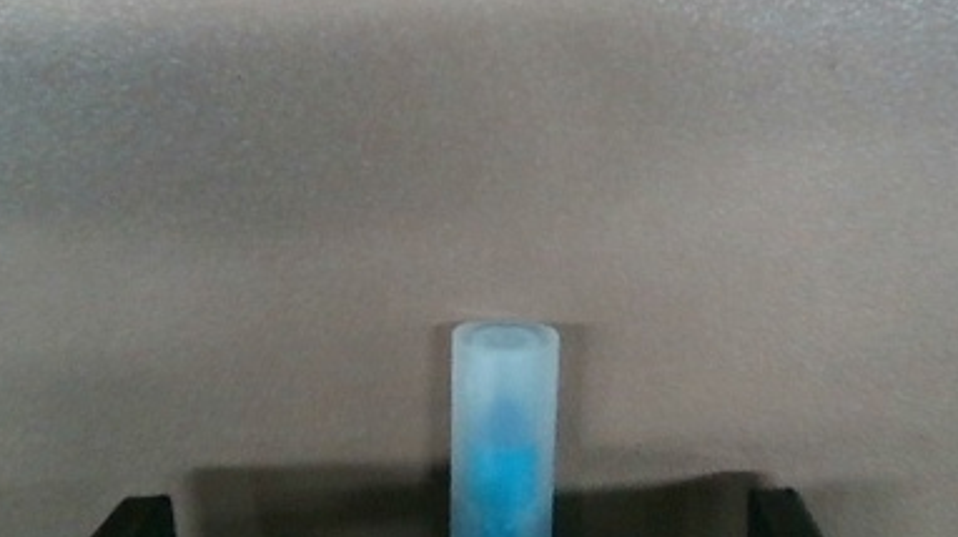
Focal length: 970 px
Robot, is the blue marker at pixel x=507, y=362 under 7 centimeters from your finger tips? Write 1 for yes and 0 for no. 1
